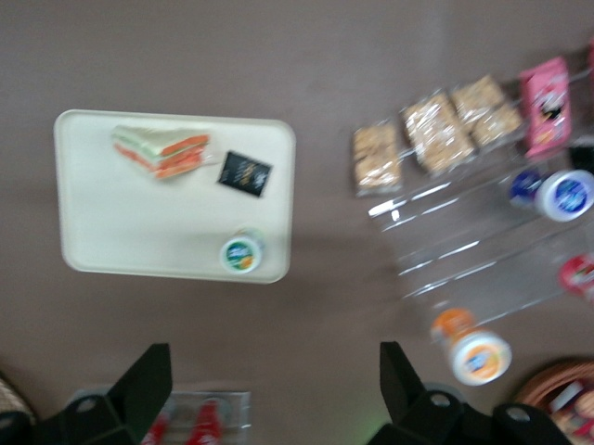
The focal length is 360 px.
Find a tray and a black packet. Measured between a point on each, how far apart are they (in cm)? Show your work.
Tray: at (131, 222), depth ~ 59.8 cm
Black packet: at (244, 173), depth ~ 55.1 cm
Offset in the image plane ~ 21.2 cm
Depth offset = 59.8 - 55.1 = 4.7 cm
Distance = sqrt(offset in the image plane**2 + depth offset**2) = sqrt(21.2**2 + 4.7**2) = 21.7 cm
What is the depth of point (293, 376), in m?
0.647
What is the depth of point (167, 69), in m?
0.552
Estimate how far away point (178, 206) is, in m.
0.592
